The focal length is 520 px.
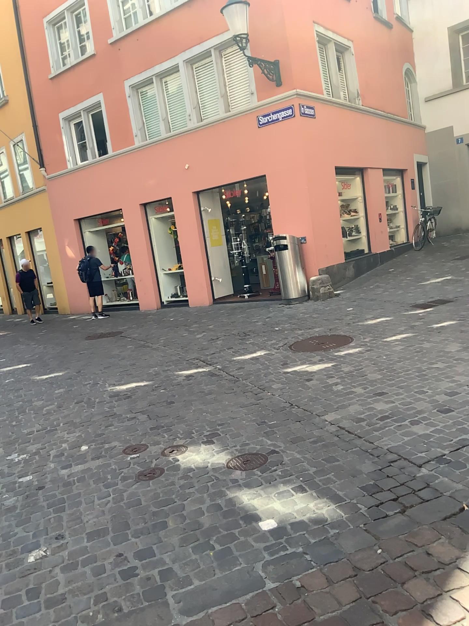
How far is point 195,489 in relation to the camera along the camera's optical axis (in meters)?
2.85

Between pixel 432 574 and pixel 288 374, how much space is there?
9.85ft

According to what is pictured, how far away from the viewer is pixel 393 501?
248 centimetres

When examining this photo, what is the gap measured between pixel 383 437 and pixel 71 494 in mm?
1896

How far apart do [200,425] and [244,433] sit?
0.43 meters

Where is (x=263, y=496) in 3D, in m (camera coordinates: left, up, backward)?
(-0.15, -0.95, -2.68)

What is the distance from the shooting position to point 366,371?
15.1 feet

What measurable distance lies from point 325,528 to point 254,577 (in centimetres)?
43

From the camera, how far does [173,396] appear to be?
4.78m

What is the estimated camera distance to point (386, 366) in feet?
15.2

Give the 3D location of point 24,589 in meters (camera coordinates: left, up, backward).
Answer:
(0.90, -1.18, -2.22)

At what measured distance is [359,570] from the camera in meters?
2.02

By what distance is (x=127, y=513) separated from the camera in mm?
2697

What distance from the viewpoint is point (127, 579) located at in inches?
85.0

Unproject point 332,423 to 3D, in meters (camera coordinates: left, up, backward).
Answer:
(-0.66, -0.76, -3.57)

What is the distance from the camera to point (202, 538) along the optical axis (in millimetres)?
2377

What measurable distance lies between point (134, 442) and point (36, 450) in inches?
31.1
